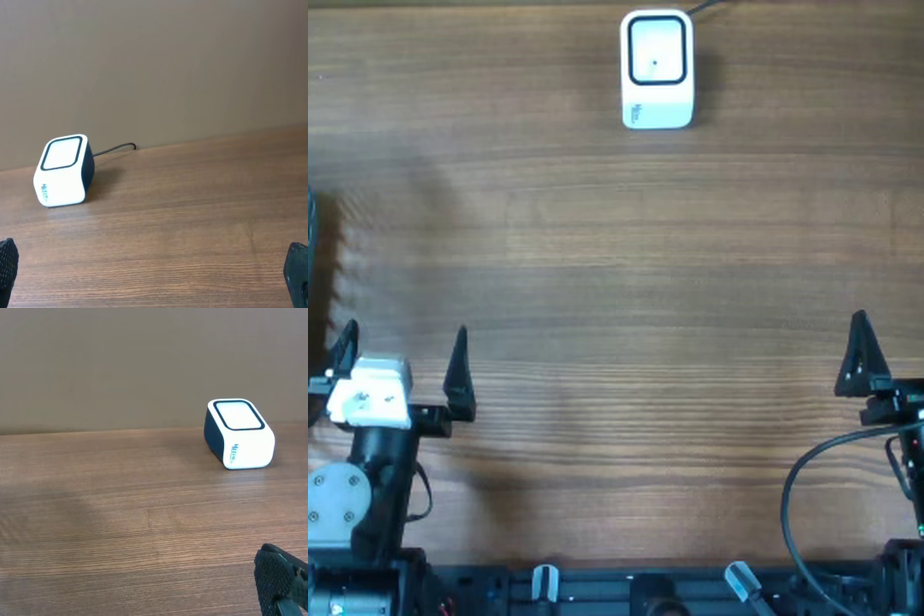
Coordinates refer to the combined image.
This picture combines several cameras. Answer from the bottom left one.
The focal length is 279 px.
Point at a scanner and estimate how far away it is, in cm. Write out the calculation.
Position in the image: (239, 434)
Opposite edges: (203, 434), (274, 434)
Apparent size = 274 − 203 = 71 px
Real size ≈ 11.9 cm
Depth = focal length × real size ÷ apparent size = 279 × 11.9 ÷ 71 = 46.8 cm
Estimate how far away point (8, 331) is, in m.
0.517
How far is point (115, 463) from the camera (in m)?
0.498
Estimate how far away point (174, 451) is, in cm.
53.5
